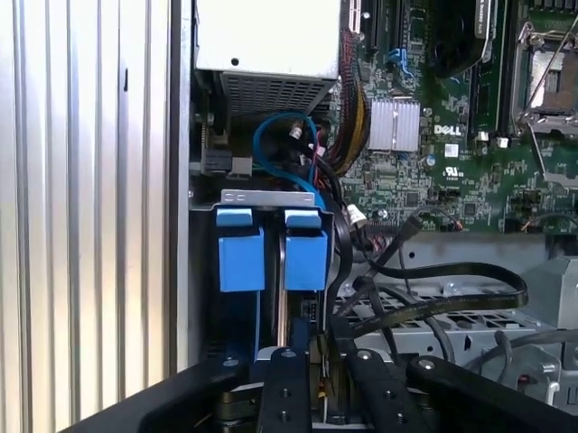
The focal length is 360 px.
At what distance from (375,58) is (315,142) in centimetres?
13.9

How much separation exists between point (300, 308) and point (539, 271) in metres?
0.213

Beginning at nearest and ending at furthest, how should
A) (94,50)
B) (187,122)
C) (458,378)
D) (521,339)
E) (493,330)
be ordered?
(458,378) → (187,122) → (521,339) → (493,330) → (94,50)

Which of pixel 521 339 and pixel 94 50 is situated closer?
pixel 521 339

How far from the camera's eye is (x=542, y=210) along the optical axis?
1.100ft

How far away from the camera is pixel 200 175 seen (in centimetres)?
18.0

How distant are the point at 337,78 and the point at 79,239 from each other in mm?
258

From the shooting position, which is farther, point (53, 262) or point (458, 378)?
point (53, 262)

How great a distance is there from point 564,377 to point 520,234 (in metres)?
0.137

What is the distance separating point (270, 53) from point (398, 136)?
0.182 meters

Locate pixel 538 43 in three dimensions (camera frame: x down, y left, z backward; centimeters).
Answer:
(-15.9, -22.4, -31.8)

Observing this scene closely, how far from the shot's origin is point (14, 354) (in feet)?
0.985

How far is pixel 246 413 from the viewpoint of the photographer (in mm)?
99

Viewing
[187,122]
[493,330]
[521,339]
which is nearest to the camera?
[187,122]

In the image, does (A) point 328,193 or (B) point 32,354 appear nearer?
(A) point 328,193

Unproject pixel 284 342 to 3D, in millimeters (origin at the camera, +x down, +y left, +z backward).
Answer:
(61, 3, -179)

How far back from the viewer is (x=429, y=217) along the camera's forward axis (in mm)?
323

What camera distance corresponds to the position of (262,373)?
0.106 m

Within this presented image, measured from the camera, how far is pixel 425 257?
0.340m

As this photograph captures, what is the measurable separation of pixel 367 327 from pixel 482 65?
0.846 ft

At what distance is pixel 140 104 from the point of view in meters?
0.301

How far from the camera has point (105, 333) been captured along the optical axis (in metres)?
0.311

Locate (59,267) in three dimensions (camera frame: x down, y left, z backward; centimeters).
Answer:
(4.0, 19.6, -30.0)
